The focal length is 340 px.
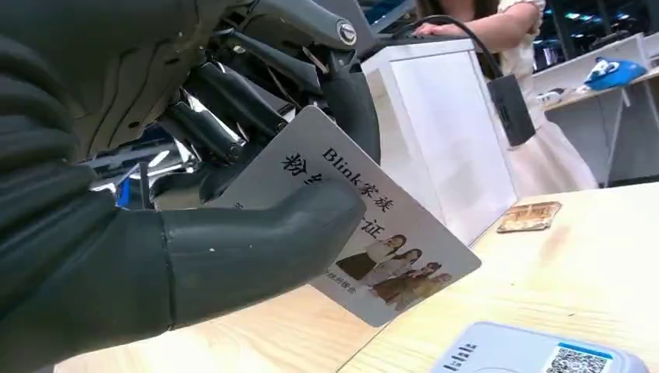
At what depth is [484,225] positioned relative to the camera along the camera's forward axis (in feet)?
1.397

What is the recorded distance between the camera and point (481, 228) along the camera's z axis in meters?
0.420
